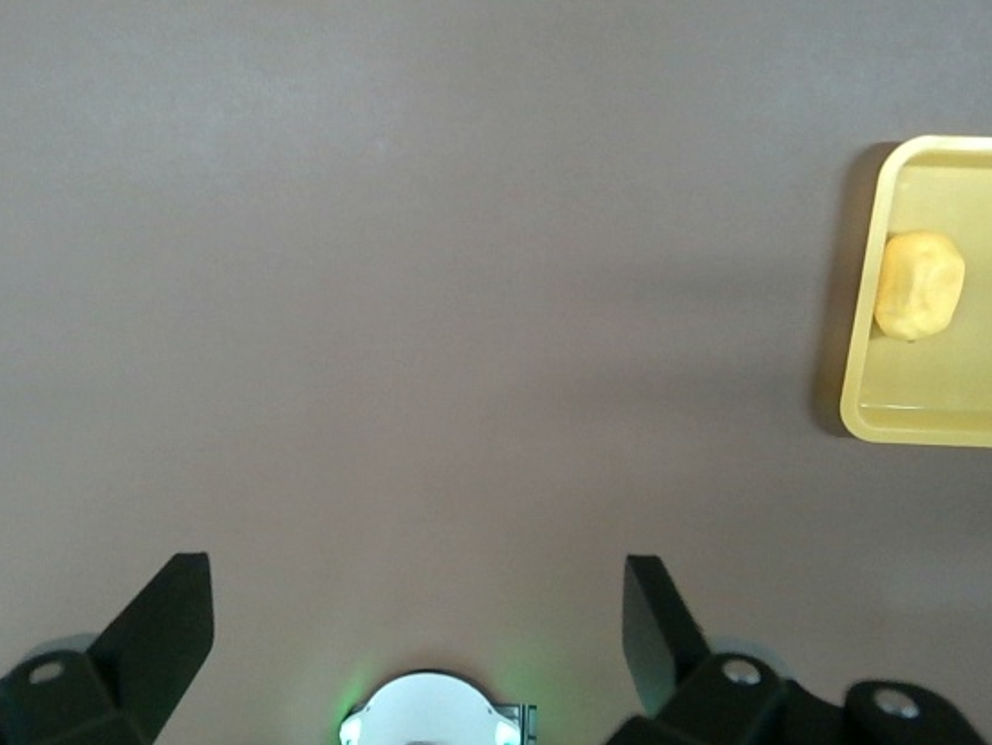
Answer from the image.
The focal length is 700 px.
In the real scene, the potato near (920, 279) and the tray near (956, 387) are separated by 14 centimetres, point to point.
